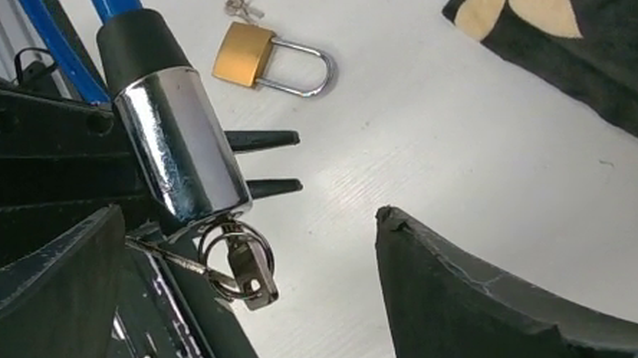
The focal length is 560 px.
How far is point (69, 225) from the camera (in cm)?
18.3
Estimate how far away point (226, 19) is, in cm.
55.7
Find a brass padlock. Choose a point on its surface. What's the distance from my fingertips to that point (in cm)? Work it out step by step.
Where the fingertips would meet: at (250, 217), depth: about 14.9 cm
Brass padlock: at (243, 58), depth: about 52.0 cm
Forward = object depth - fingertip depth = 52.0 - 14.9 = 37.1 cm
Right of the fingertips: about -1.1 cm
Down from the fingertips: about -10.6 cm
Total distance = sqrt(forward^2 + right^2 + down^2) = sqrt(37.1^2 + (-1.1)^2 + (-10.6)^2) = 38.6 cm
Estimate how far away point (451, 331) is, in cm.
9.2
